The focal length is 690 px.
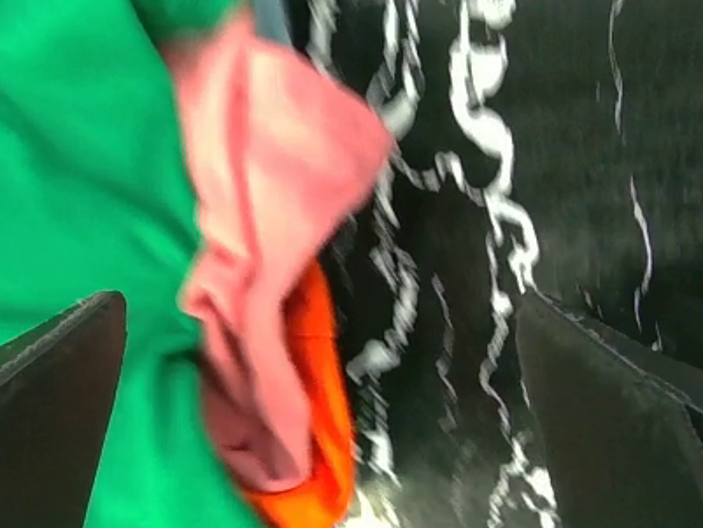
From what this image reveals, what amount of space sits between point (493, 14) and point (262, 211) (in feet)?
0.478

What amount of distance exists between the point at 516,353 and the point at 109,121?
7.09 inches

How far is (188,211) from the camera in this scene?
24.0 centimetres

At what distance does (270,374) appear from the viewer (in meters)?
0.203

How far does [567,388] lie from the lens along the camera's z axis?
0.124m

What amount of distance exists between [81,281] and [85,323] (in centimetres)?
11.5

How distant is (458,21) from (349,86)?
0.182 ft

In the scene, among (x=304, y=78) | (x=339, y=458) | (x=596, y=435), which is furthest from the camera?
(x=304, y=78)

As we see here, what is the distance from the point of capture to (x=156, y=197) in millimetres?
243

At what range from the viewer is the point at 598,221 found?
265 millimetres

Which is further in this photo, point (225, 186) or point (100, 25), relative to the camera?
point (100, 25)

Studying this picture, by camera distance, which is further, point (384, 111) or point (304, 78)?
point (384, 111)

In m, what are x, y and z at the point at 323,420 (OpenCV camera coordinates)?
(-0.008, 0.046, 0.205)

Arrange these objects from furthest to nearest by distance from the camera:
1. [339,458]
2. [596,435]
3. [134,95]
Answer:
[134,95]
[339,458]
[596,435]

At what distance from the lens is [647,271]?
10.16 inches

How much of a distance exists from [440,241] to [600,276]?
0.064 meters

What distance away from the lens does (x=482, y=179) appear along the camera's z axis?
0.283 metres

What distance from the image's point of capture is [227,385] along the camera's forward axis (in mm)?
207

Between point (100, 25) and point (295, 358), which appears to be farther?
point (100, 25)

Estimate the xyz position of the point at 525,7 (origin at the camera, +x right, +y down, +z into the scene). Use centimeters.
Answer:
(7.2, -10.6, 28.1)

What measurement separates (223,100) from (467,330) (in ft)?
0.435

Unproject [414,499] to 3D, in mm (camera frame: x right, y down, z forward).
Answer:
(25, 95, 286)

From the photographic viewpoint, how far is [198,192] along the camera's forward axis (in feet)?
0.746
